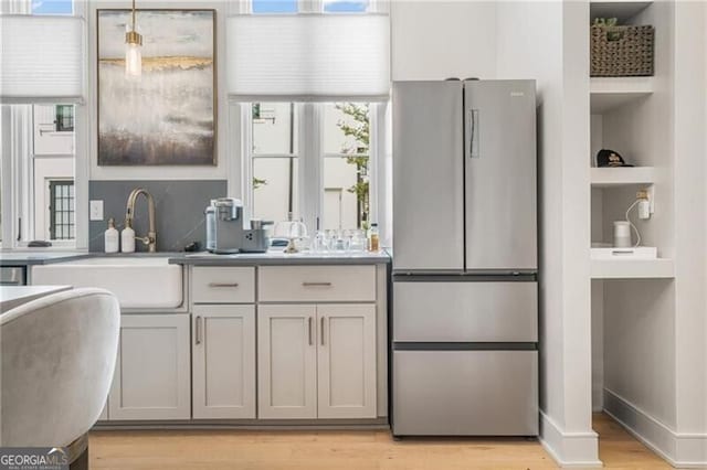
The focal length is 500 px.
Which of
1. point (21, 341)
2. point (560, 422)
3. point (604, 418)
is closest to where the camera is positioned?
point (21, 341)

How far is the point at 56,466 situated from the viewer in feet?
3.67

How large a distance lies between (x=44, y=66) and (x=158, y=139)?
32.9 inches

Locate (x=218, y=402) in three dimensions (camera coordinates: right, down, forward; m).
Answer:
(-0.70, 0.86, 2.57)

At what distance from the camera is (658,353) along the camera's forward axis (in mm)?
2338

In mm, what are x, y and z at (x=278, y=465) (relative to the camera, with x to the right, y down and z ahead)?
(-336, 1037, 2240)

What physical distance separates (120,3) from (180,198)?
129cm

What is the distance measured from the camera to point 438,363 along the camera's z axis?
2453 mm

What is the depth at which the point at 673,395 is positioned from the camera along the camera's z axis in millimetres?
2207

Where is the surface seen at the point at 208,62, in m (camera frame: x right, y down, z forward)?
(-0.93, -1.10, 3.18)

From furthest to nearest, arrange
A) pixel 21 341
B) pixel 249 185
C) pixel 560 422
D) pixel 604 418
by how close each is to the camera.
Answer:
pixel 249 185 → pixel 604 418 → pixel 560 422 → pixel 21 341

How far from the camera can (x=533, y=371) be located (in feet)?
8.01

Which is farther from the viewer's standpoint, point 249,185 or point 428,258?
point 249,185

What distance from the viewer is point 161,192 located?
3.20 meters

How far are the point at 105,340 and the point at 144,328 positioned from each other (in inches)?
60.3

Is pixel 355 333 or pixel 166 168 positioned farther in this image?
pixel 166 168

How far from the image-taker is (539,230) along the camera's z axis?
2.51m

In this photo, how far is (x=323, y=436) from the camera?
2.55 meters

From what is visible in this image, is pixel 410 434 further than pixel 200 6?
No

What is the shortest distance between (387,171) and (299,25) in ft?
3.53

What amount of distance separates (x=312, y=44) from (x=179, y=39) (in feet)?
2.79

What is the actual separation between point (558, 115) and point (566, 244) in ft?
1.93

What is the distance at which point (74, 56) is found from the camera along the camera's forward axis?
314cm
